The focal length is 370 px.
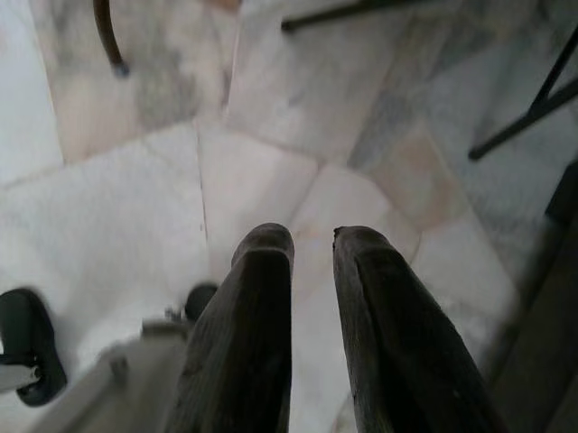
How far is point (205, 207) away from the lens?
64.9 centimetres

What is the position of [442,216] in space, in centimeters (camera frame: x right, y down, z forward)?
(28.6, 1.6, 69.0)

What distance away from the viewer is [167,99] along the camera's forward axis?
2.079 feet

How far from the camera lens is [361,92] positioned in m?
0.671

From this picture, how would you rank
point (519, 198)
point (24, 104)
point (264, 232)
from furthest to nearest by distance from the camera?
point (519, 198)
point (24, 104)
point (264, 232)

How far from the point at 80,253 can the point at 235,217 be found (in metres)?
0.267

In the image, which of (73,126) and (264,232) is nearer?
(264,232)

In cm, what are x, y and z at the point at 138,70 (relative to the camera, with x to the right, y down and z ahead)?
(-26.9, -23.9, 62.9)

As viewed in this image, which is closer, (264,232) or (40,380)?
(264,232)

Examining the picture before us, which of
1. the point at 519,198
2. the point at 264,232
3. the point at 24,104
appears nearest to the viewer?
the point at 264,232

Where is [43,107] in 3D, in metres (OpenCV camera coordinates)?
(-0.409, -0.164, 0.590)

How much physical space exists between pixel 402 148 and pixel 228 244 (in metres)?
0.368

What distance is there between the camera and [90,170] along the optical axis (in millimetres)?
603

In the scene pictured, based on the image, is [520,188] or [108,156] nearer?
[108,156]

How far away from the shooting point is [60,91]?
2.020 feet

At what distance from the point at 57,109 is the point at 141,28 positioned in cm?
20.2

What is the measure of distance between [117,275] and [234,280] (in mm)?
624

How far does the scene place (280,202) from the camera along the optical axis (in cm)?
65.8

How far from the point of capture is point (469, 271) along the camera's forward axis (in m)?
0.699

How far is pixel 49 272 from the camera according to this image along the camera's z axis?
601 millimetres

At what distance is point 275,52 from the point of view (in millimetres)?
657

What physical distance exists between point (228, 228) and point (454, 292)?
1.472 ft

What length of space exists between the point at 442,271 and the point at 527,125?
298 mm
